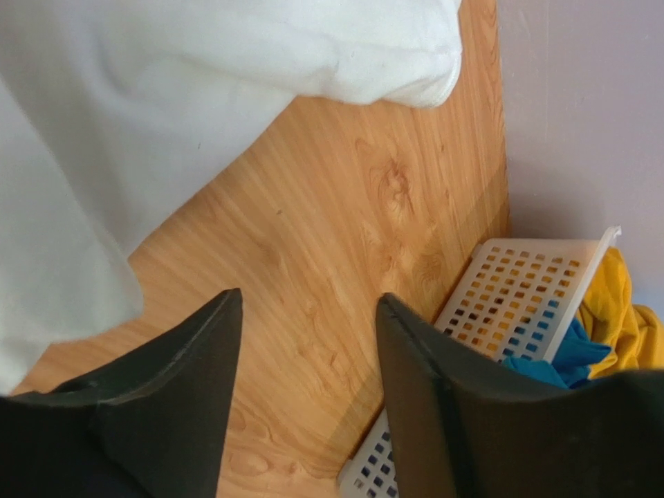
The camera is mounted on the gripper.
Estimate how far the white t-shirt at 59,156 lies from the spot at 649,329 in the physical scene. 484 millimeters
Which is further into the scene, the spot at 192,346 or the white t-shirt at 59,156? the white t-shirt at 59,156
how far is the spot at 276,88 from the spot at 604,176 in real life 332 millimeters
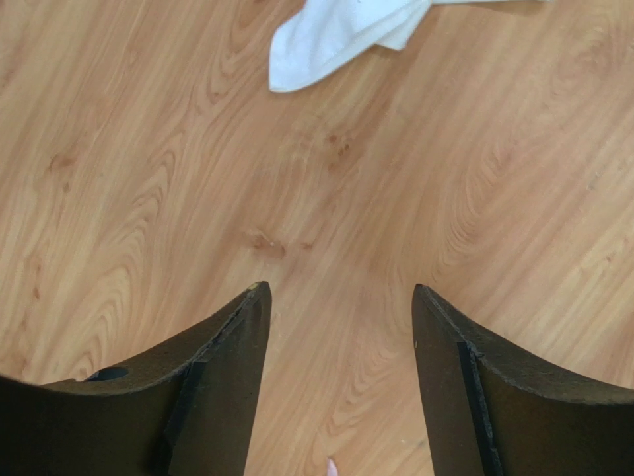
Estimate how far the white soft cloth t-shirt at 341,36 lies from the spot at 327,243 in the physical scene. 137 millimeters
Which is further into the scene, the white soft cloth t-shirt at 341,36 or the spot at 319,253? the spot at 319,253
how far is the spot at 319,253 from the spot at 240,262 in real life 62 millimeters
